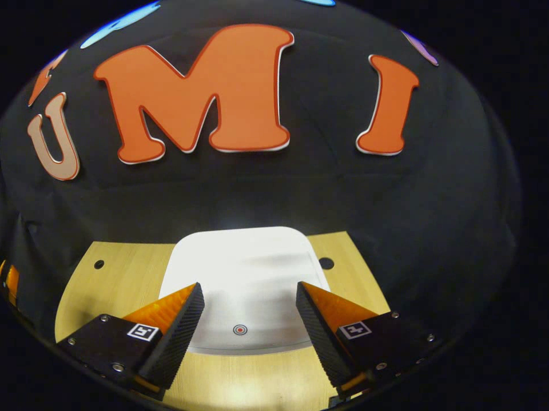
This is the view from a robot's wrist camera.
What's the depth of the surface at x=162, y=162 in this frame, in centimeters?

30.6 cm

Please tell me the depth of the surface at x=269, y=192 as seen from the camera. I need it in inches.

16.5 in

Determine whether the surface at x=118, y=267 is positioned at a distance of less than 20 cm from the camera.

Nope

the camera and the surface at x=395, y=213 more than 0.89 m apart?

Nope

